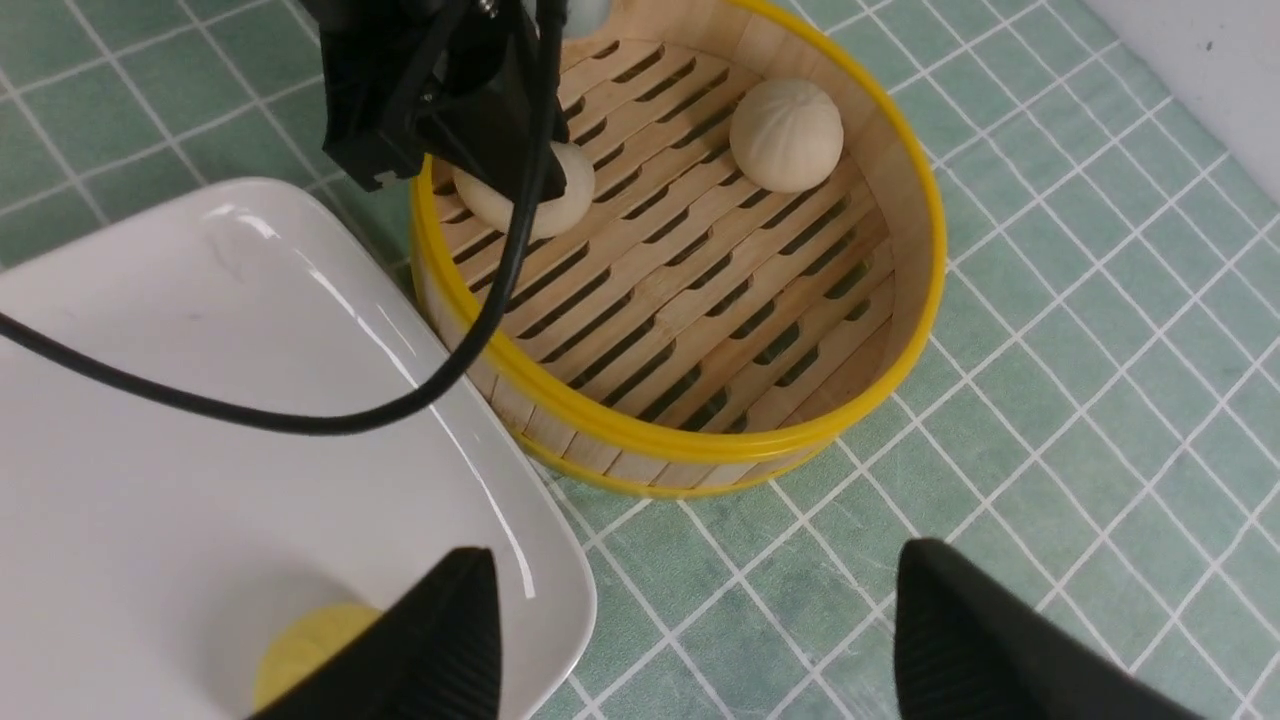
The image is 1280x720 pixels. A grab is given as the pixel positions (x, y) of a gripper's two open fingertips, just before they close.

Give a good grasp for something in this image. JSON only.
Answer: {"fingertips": [[710, 107], [845, 190]]}

